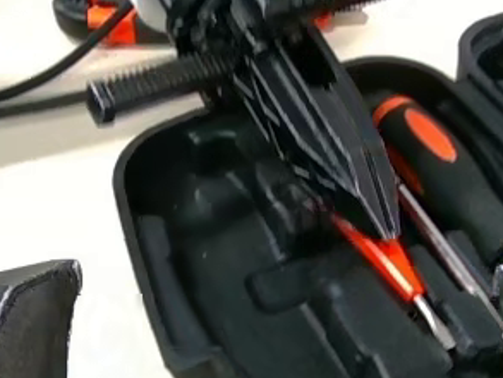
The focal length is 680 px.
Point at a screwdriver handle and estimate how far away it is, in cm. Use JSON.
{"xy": [436, 167], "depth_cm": 24.2}
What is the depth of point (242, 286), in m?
0.236
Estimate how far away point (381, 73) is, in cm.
27.4
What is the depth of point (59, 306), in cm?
9.3
